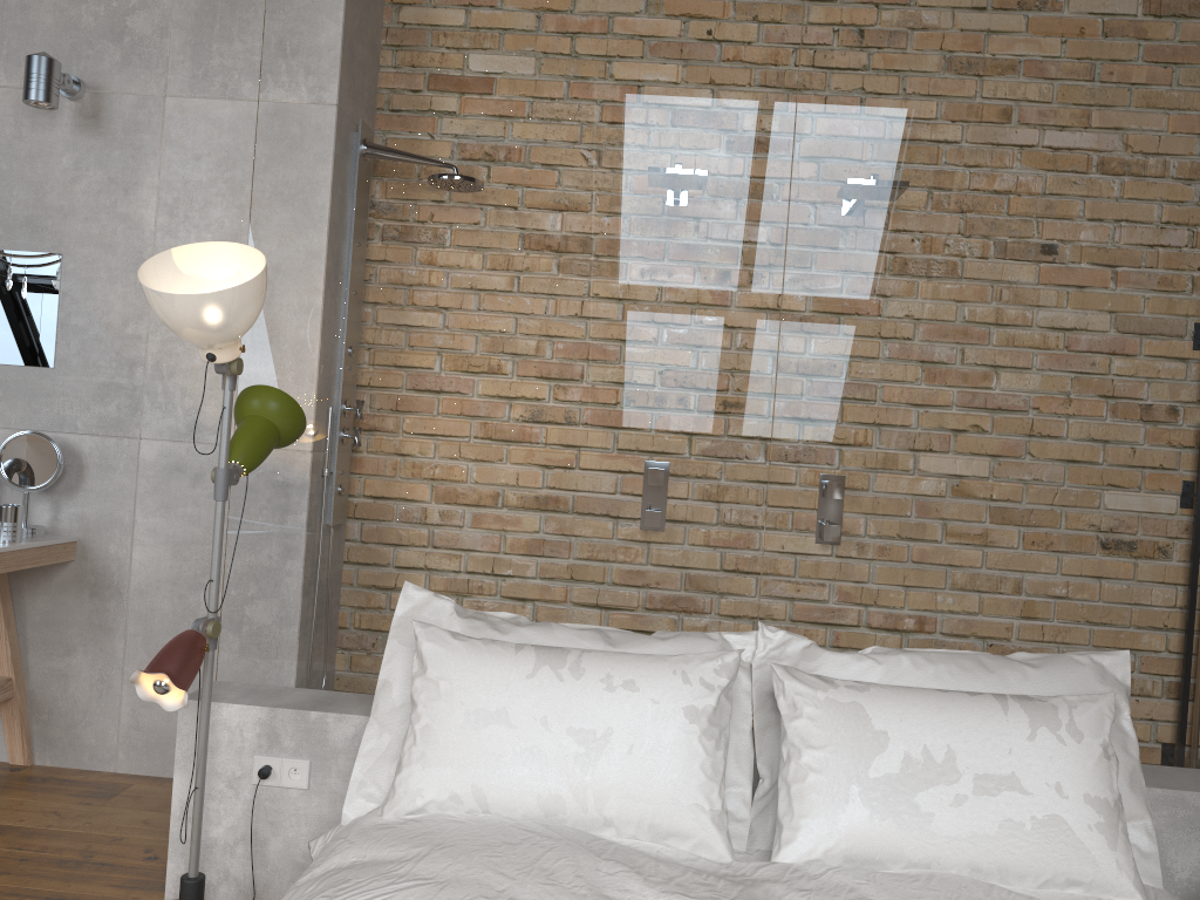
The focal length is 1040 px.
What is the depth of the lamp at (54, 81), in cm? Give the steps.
Edges: (23, 86), (84, 86)
True size ≈ 19.5 cm
Apparent size = 84 − 23 = 61 px
Depth = focal length × true size / apparent size = 1040 × 19.5 / 61 = 332.5 cm
